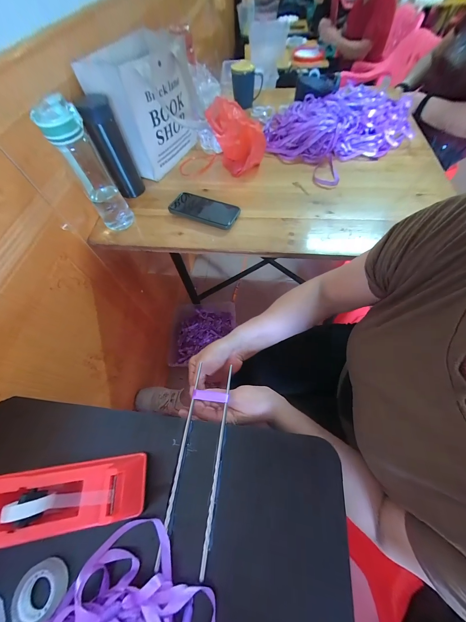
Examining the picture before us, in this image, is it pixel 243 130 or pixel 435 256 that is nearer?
pixel 435 256

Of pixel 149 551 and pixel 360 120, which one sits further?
pixel 360 120

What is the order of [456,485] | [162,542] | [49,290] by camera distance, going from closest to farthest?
[456,485] < [162,542] < [49,290]

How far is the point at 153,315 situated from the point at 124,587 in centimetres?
79.4

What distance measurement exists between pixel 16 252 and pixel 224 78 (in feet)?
5.224

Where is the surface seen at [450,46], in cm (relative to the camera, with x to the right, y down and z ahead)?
(84.7, -103.0, 81.2)

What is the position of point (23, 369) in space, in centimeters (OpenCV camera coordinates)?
(-37.6, 10.3, 42.1)

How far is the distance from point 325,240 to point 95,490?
53.8 centimetres

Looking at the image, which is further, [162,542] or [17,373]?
[17,373]

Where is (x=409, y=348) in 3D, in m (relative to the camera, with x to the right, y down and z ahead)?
(0.187, 0.039, 0.235)

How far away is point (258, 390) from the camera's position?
34.8 cm

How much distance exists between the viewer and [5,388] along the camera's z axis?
0.391 meters

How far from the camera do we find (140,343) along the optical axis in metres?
0.865

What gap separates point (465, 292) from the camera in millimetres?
187

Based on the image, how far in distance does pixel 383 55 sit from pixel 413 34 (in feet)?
0.777

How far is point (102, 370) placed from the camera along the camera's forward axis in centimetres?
63.2

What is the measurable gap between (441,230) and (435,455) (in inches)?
7.96

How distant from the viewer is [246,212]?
539mm

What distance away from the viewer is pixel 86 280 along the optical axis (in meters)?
0.549

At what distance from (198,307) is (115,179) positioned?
0.709 meters

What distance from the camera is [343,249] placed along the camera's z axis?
465mm

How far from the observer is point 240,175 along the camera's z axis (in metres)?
0.598

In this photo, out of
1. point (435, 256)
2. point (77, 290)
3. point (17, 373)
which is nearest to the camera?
point (435, 256)
